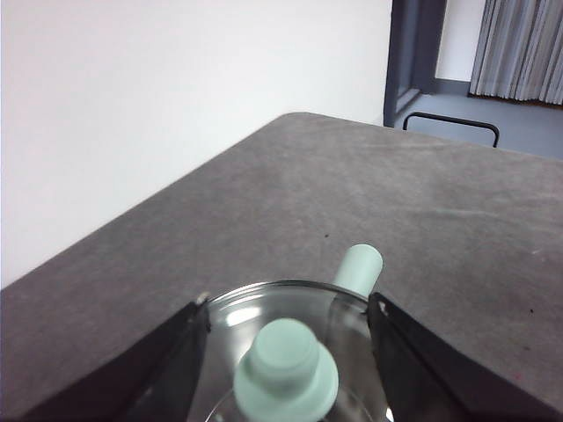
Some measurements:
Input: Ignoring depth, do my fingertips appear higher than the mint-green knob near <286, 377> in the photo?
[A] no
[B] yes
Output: B
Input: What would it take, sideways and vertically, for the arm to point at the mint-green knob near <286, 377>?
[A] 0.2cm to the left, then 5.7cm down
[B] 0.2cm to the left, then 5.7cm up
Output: A
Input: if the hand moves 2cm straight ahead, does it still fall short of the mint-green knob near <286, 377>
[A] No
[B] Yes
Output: B
